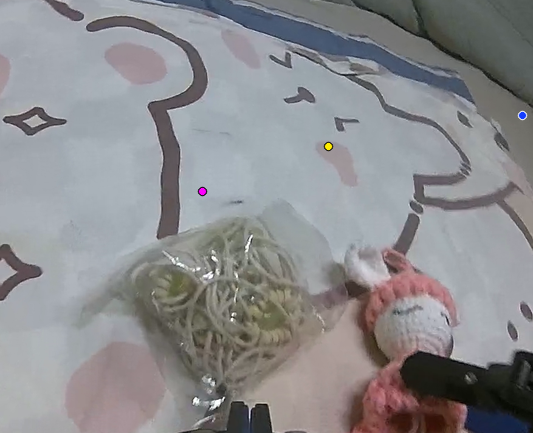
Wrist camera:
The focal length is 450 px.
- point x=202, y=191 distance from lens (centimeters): 26.3
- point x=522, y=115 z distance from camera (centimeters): 75.8
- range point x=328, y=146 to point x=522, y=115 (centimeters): 61.4
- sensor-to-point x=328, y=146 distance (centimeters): 35.2
